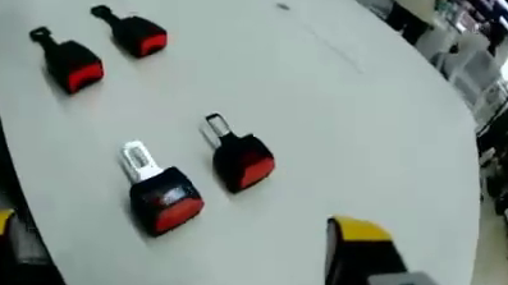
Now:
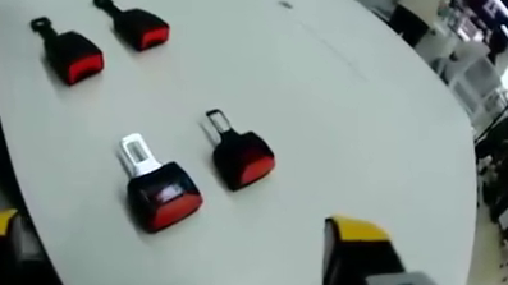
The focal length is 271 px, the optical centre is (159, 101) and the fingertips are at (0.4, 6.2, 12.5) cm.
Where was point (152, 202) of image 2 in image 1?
[154, 207]
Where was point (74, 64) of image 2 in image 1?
[75, 73]
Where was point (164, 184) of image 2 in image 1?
[165, 189]
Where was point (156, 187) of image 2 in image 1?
[158, 191]
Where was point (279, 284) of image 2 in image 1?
out of view
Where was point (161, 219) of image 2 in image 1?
[164, 222]
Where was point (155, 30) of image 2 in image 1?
[153, 36]
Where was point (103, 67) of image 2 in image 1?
[102, 74]
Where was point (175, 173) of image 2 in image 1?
[176, 177]
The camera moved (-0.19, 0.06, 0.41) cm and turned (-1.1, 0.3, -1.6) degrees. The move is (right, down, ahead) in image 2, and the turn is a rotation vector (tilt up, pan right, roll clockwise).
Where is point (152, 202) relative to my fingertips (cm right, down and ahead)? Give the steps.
In image 1: (154, 207)
Lens distortion: small
With the camera's turn undone = (154, 207) rotated by (1.1, -0.3, 1.6) degrees = (150, 201)
Shift in x = 150 - 152 = -2 px, too small to triangulate
Depth ≈ 19.4 cm
Right of the camera ≈ -0.5 cm
Down from the camera ≈ 7.6 cm
From the fingertips = (right, down, depth) - fingertips = (-0.5, 7.6, 19.4) - (0.4, 6.2, 12.5) = (-0.9, 1.4, 6.9) cm
Would closing now pinch that exact spot? no
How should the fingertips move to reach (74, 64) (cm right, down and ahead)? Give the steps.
In image 1: (75, 73)
Lens distortion: small
With the camera's turn undone = (75, 73) rotated by (1.1, -0.3, 1.6) degrees = (74, 65)
Shift in y = 65 - 64 = 1 px, too small to triangulate
Depth ≈ 27.3 cm
Right of the camera ≈ -8.9 cm
Down from the camera ≈ -3.9 cm
From the fingertips = (right, down, depth) - fingertips = (-8.9, -3.9, 27.3) - (0.4, 6.2, 12.5) = (-9.3, -10.1, 14.8) cm
Would closing now pinch that exact spot? no
